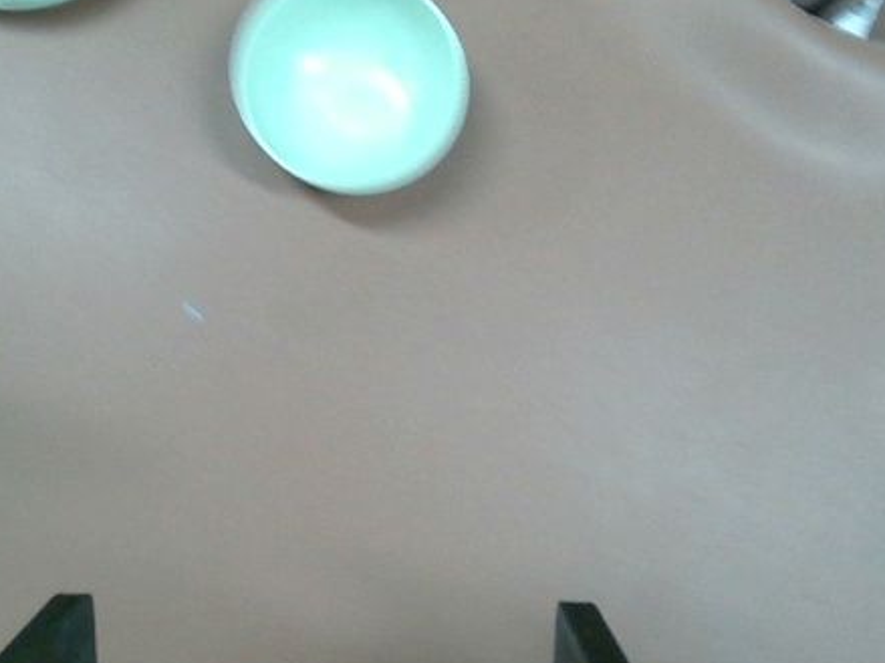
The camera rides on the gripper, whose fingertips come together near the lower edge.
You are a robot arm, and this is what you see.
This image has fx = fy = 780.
Please estimate the fingertips' distance from the green bowl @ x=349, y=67.
41.3 centimetres.
